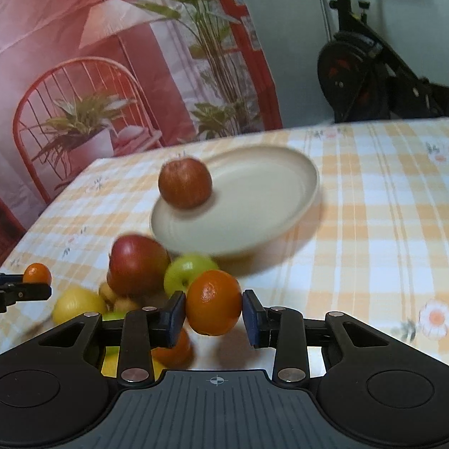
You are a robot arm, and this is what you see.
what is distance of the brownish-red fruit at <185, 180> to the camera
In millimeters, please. Looks like 296 mm.
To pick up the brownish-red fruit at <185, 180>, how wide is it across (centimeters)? Looks like 6.3 cm.
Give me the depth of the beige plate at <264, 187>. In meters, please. It's roughly 0.308 m from the lens.
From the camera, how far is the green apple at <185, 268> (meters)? Maybe 0.204 m.
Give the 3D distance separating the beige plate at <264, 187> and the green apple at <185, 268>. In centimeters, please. Estimated: 15.5 cm.
